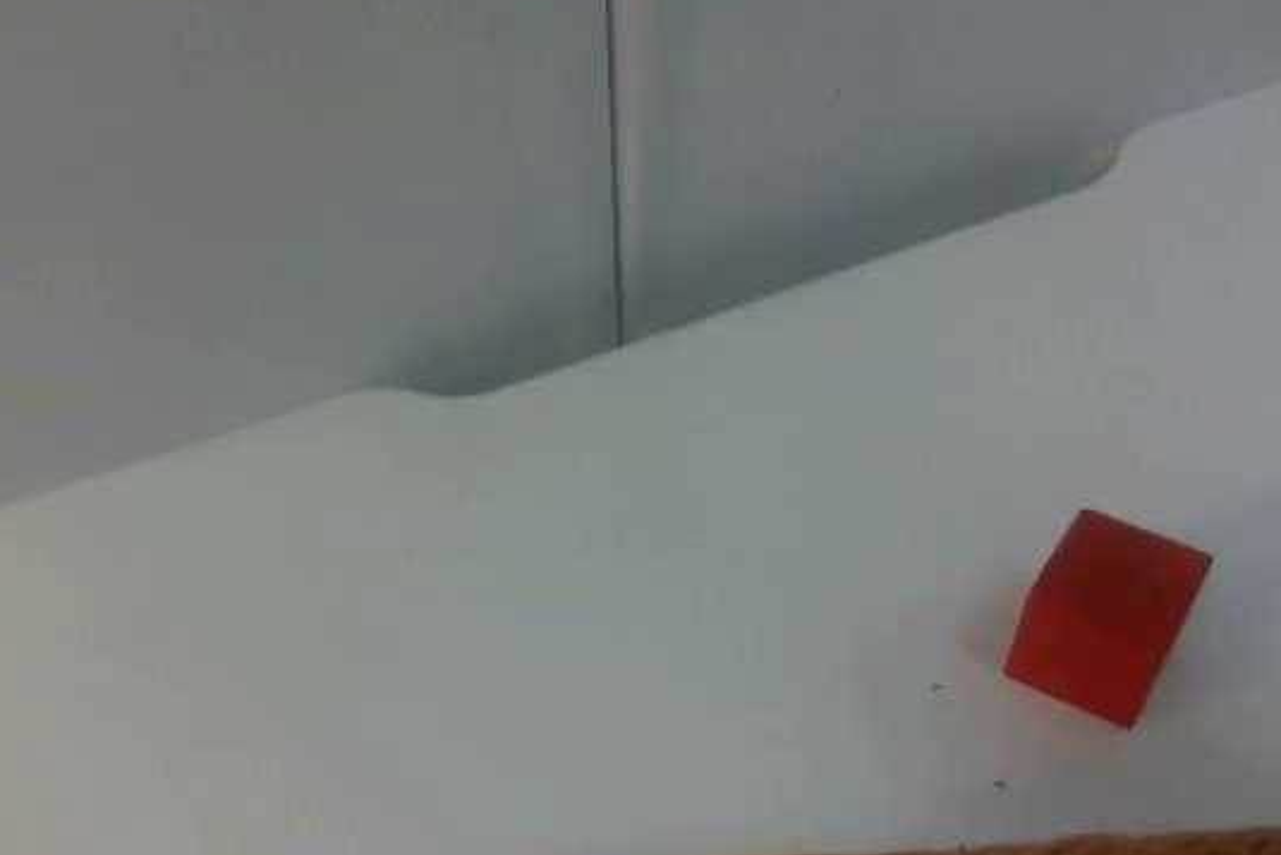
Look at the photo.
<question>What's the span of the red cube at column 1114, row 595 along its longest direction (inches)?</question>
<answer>about 2.7 inches</answer>
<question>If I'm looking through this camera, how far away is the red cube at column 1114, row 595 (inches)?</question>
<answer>about 20.3 inches</answer>
